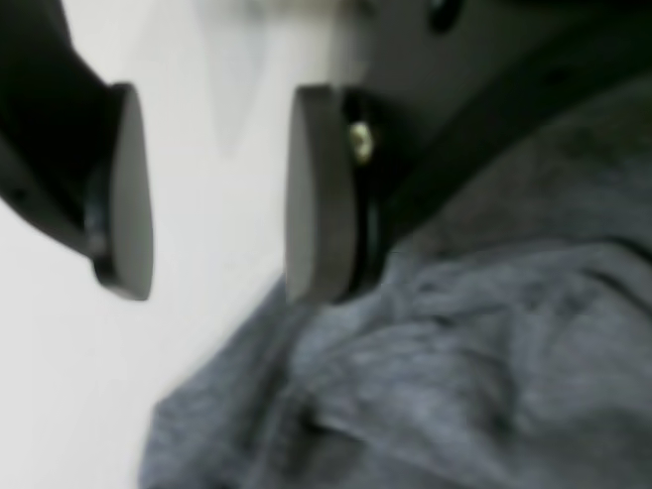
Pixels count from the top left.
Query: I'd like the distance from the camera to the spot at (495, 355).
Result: 20.7 cm
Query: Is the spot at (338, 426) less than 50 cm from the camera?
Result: yes
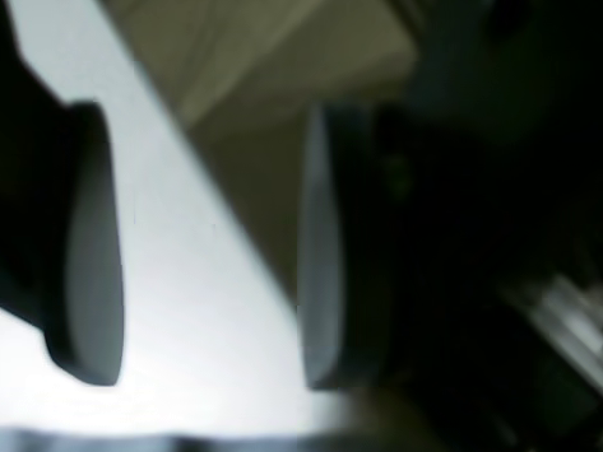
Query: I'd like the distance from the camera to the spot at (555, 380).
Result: 78.3 cm
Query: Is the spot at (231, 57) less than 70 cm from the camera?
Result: no
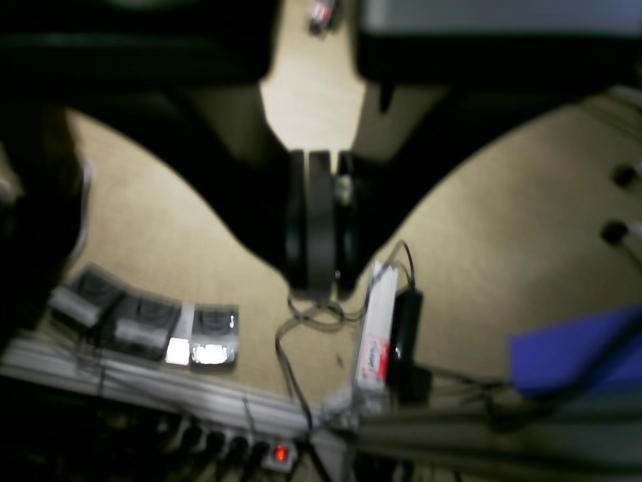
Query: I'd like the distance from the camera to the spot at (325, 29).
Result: 129.3 cm
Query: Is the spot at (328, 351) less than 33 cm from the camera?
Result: no
